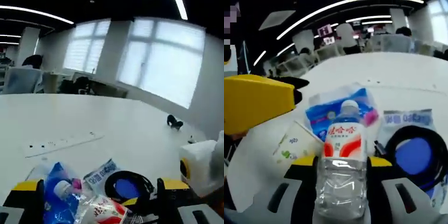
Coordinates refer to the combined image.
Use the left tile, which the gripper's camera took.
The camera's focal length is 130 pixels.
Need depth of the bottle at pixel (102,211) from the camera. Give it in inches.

5.1 in

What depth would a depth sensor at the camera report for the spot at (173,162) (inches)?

17.0 in

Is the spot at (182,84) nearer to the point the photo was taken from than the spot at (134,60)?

Yep

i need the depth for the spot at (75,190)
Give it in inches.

7.0 in

